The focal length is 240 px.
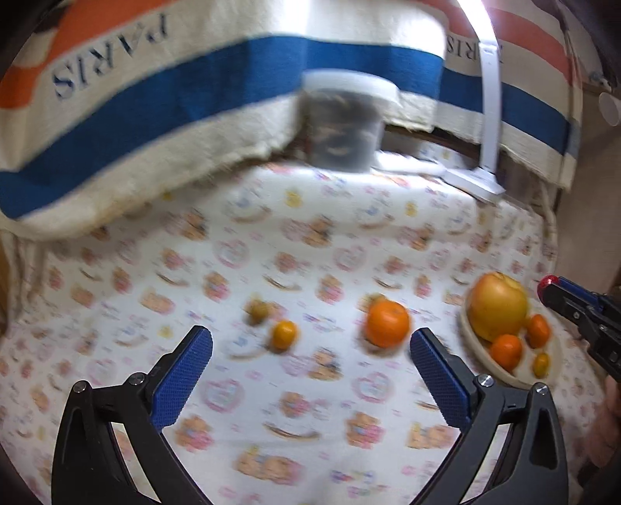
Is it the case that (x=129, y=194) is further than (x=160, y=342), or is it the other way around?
(x=160, y=342)

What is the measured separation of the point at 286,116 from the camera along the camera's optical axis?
19.6cm

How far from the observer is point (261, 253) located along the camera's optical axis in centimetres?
25.4

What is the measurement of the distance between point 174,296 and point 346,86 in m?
0.29

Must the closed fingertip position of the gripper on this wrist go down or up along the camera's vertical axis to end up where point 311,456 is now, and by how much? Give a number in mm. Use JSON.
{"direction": "down", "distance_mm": 106}

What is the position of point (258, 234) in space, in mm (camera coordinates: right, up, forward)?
(-52, 26, 242)

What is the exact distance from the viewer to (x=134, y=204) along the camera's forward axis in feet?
0.53

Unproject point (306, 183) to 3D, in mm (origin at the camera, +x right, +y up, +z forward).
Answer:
(-3, 72, 221)

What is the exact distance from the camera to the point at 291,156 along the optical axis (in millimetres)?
258

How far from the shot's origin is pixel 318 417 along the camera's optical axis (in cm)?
15.7

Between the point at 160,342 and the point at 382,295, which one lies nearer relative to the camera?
the point at 160,342

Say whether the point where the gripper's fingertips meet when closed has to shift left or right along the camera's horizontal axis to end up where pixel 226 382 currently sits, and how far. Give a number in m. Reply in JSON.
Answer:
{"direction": "left", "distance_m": 0.070}

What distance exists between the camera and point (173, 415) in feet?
0.20

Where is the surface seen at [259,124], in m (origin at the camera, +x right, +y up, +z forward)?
(-0.043, 0.115, 0.177)

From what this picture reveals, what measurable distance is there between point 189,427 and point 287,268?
19.0 centimetres

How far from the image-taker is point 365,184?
231 mm

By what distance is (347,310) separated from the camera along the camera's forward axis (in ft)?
0.88

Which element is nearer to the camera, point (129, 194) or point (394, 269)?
point (129, 194)

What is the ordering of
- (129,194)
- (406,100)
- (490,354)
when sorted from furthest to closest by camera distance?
(406,100) → (490,354) → (129,194)

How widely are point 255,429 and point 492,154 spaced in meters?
0.46

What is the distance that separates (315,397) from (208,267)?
0.17 meters

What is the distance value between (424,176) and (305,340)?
25.7 centimetres

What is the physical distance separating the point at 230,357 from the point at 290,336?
60 mm

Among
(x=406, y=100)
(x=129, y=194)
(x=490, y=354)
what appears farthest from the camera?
(x=406, y=100)

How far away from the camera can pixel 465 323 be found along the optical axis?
0.22 m

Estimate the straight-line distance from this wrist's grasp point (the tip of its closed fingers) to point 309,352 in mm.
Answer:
99

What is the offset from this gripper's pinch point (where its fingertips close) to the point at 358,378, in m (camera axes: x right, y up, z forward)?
(0.044, -0.072, 0.061)
